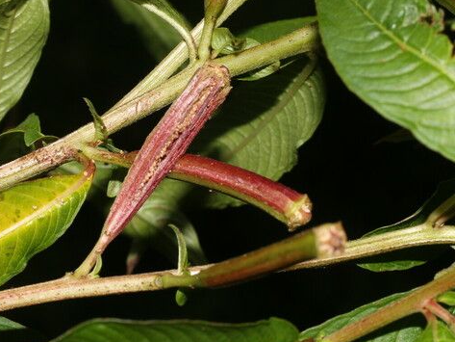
Straight-line distance, the elongated seed pod at (231, 185) to the surface at (366, 71): 0.04 metres.
The elongated seed pod at (231, 185) sits 0.24 metres from the camera.
Out of the surface at (366, 71) and the surface at (95, 145), closest to the camera is the surface at (366, 71).
In the real scene, the surface at (275, 205) and the surface at (95, 145) are separated by 0.04 metres, point to point.
The depth of the surface at (275, 205) is 0.23 metres.
The depth of the surface at (390, 70) is 0.22 metres.
